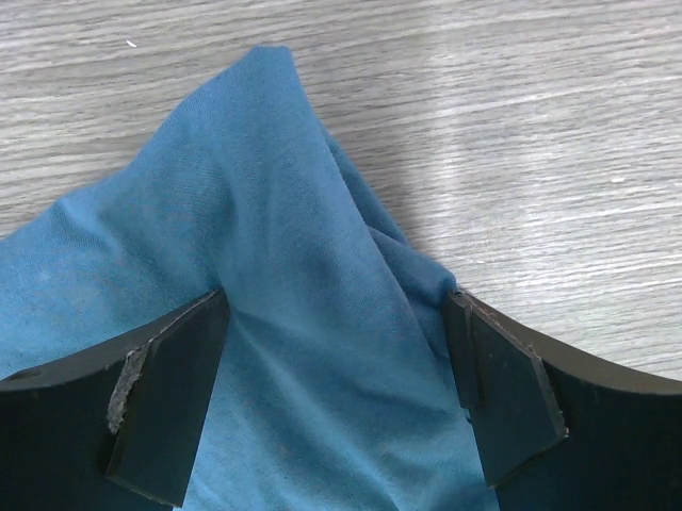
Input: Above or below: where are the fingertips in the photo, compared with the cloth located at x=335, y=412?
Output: above
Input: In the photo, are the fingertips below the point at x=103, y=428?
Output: no
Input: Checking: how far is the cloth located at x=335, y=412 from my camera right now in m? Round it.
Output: 0.15
